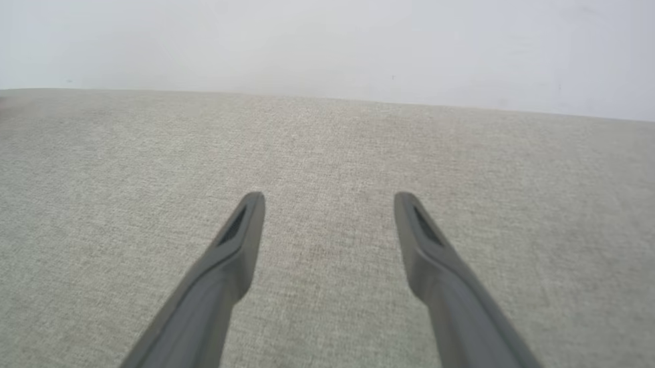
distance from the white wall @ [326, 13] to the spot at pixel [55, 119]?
approximately 0.365 m

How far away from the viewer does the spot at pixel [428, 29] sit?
approximately 0.453 m

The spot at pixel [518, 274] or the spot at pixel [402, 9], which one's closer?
the spot at pixel [518, 274]

